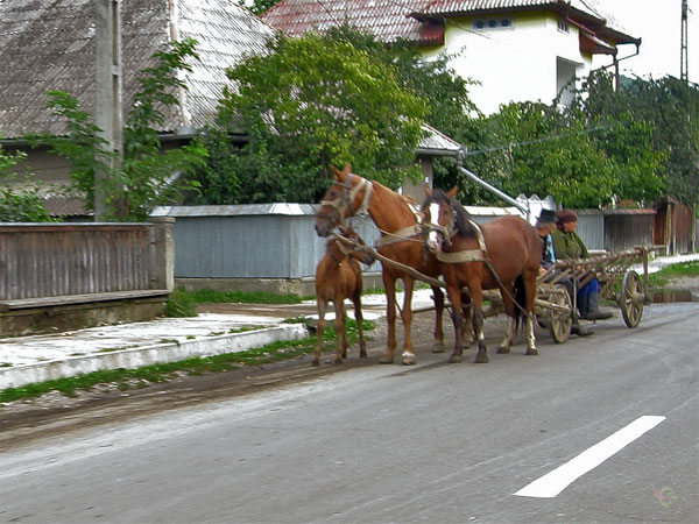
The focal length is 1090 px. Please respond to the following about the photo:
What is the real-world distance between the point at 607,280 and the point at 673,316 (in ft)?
10.7

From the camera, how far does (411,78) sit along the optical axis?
32.4 meters

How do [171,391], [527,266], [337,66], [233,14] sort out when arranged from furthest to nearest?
1. [233,14]
2. [337,66]
3. [527,266]
4. [171,391]

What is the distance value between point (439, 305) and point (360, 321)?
3.54 ft

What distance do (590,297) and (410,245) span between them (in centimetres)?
412

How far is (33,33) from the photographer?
94.5ft

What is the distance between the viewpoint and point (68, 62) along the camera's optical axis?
26922 millimetres

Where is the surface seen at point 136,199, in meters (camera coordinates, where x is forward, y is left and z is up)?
(16.97, 3.30, 0.97)

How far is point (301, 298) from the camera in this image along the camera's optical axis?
21.9 meters

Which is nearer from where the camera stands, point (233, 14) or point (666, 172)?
point (233, 14)

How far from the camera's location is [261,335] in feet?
50.0

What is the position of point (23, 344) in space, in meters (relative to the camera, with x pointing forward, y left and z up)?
(13.45, 4.01, -1.01)

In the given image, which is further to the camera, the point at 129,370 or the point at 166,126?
the point at 166,126

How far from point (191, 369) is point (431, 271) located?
10.2ft

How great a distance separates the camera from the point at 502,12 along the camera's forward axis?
43.2 metres

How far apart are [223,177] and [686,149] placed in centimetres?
2438

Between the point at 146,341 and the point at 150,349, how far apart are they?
0.68 metres

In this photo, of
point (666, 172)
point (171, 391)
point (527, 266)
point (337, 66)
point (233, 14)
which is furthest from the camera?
point (666, 172)

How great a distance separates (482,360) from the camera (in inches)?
502

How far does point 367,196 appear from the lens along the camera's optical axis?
12688 mm

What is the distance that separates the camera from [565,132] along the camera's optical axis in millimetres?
36594

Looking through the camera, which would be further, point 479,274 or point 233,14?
point 233,14

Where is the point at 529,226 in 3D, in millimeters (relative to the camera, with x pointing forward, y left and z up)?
(14422, -2373, 469)
